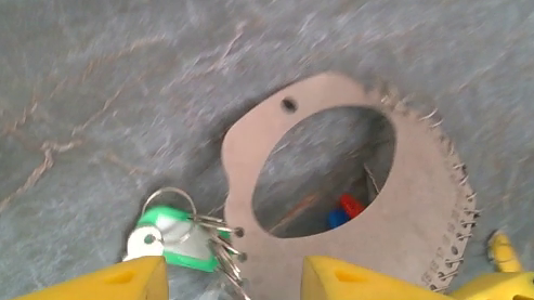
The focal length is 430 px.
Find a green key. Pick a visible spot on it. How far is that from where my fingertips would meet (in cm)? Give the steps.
Where the fingertips would meet: pixel (234, 275), depth ~ 9.4 cm
Green key: pixel (171, 231), depth ~ 18.0 cm
Forward = object depth - fingertip depth = 18.0 - 9.4 = 8.6 cm
Right of the fingertips ~ -2.5 cm
Down from the fingertips ~ 1.3 cm
Total distance = sqrt(forward**2 + right**2 + down**2) = sqrt(8.6**2 + (-2.5)**2 + 1.3**2) = 9.0 cm
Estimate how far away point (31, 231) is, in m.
0.156
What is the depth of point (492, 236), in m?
0.315
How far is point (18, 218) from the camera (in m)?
0.154
